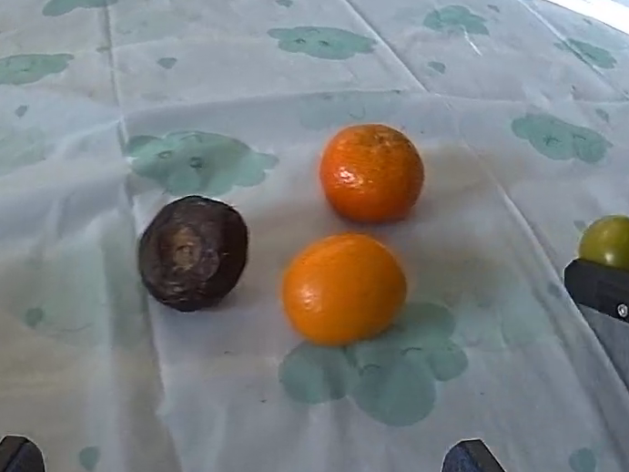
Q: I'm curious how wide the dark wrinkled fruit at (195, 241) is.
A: about 3.6 centimeters
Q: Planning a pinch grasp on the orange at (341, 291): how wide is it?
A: about 3.9 centimeters
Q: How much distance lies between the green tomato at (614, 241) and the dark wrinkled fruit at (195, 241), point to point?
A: about 16.3 centimeters
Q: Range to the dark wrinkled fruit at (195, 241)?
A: about 18.1 centimeters
